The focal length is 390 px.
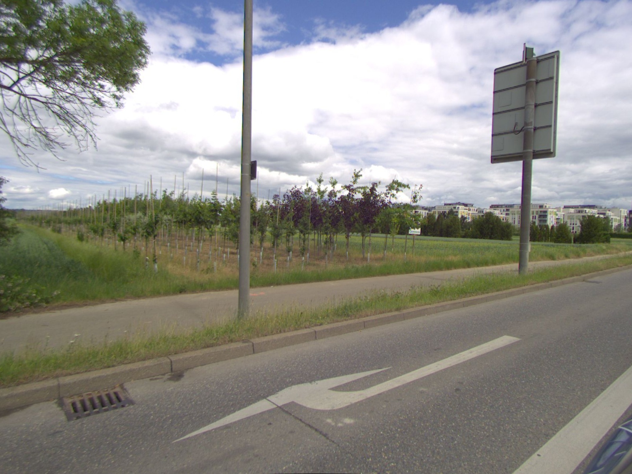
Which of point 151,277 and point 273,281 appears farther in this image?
point 273,281

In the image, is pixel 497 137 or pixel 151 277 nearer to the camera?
pixel 151 277

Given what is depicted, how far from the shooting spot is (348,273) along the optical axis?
16.7 meters

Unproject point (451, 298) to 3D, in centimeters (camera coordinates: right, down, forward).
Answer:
(280, 122, 812)

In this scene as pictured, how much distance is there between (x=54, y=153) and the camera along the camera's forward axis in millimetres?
10847

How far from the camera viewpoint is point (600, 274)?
562 inches

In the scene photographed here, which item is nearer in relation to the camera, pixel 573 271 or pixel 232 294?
pixel 232 294

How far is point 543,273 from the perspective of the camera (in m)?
12.1

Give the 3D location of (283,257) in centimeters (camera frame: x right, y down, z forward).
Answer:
(-217, 128, 2585)

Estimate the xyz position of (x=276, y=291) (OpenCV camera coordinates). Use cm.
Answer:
(-124, 164, 1240)

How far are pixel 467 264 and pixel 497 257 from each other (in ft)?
14.3

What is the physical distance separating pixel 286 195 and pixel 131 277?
18580mm

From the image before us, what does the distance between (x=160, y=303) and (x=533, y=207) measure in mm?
12329

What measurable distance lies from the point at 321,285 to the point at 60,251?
15.5 meters

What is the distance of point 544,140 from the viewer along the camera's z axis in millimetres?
13461

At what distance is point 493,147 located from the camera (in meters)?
14.8

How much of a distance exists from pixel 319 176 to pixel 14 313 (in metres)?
25.5

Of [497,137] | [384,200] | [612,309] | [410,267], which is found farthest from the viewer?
[384,200]

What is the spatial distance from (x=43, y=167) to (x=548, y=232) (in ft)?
268

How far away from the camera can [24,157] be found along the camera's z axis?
8827 millimetres

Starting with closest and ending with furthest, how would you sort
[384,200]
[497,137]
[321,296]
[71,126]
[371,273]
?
[71,126] → [321,296] → [497,137] → [371,273] → [384,200]

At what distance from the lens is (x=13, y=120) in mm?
10431

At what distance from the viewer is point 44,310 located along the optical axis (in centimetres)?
864
